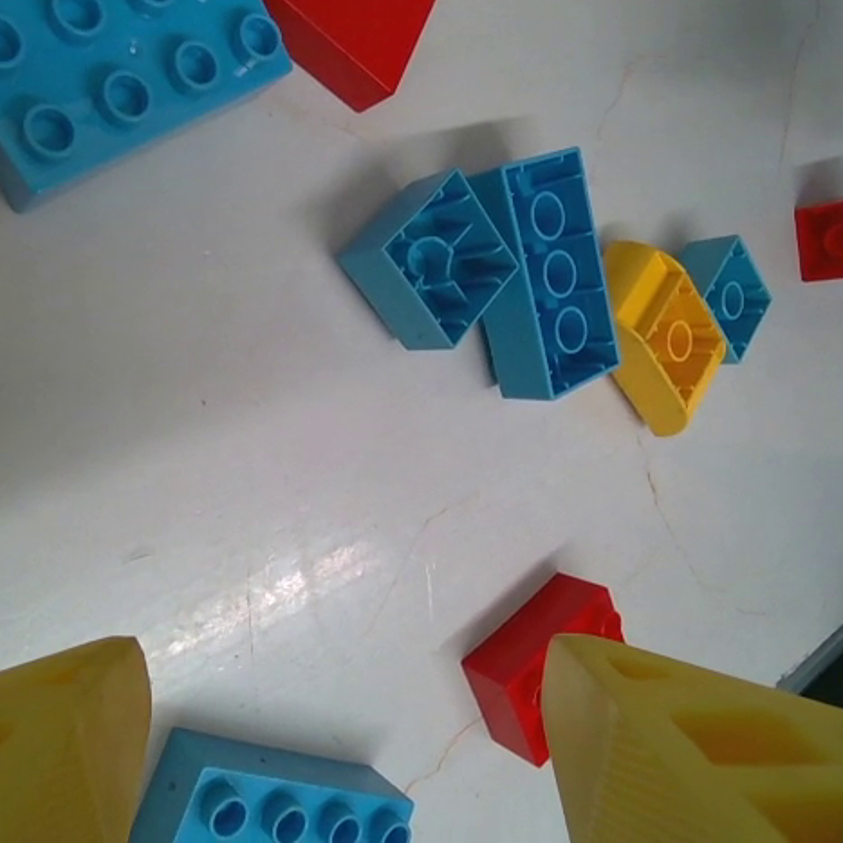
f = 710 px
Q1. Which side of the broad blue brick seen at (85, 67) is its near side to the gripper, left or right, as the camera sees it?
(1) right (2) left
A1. 1

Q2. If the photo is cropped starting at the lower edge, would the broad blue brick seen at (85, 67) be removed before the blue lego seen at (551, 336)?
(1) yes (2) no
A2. 2

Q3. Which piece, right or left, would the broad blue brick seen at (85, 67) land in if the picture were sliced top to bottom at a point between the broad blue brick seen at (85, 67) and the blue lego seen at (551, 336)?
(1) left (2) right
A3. 1

